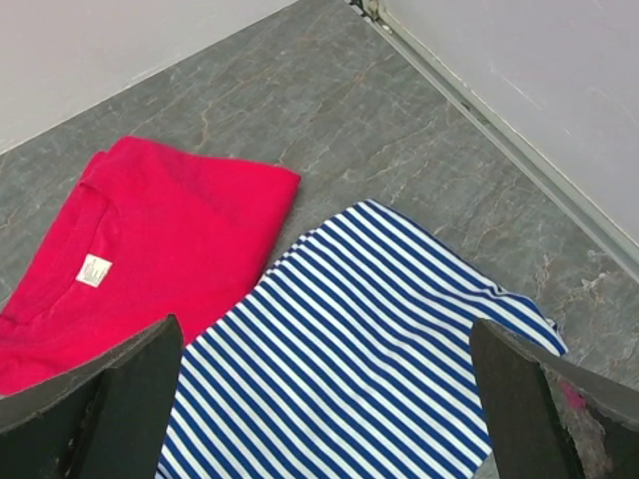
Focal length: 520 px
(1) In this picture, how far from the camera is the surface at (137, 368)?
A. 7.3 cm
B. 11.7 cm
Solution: B. 11.7 cm
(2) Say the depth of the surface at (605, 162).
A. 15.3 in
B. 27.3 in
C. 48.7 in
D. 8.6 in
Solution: A. 15.3 in
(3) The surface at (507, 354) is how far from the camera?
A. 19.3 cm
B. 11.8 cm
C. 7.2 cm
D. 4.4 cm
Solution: B. 11.8 cm
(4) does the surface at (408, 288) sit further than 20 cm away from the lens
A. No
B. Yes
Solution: B. Yes
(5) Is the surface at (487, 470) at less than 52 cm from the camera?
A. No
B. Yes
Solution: B. Yes
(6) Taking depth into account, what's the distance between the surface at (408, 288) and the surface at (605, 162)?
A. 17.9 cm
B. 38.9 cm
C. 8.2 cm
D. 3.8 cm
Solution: A. 17.9 cm
